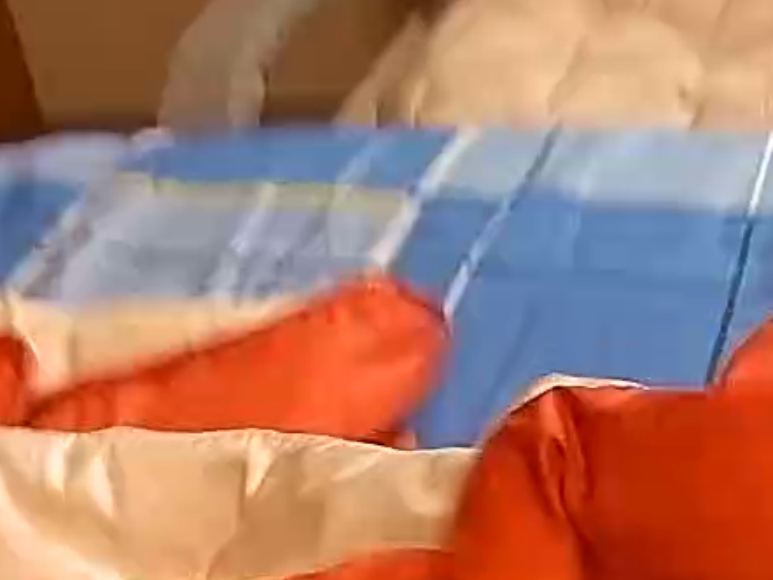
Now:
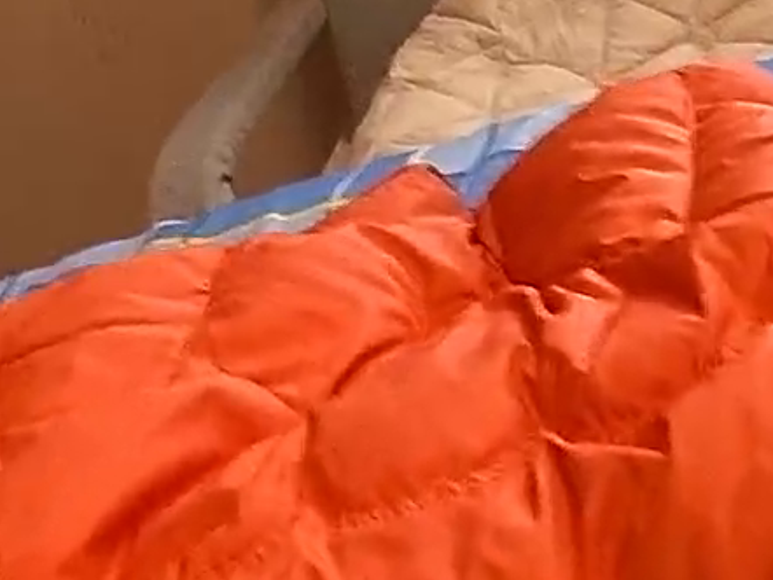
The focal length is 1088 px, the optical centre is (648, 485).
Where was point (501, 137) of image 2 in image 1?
[563, 158]
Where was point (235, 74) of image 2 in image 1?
out of view
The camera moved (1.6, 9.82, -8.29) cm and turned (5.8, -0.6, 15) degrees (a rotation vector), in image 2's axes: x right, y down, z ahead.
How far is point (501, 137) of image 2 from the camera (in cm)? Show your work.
Match in image 1: (563, 158)
Lens distortion: too large to triangulate
Depth by eye ≈ 52.4 cm
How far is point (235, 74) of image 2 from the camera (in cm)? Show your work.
Match in image 1: out of view, so can't triangulate
Depth by eye ≈ 90.0 cm
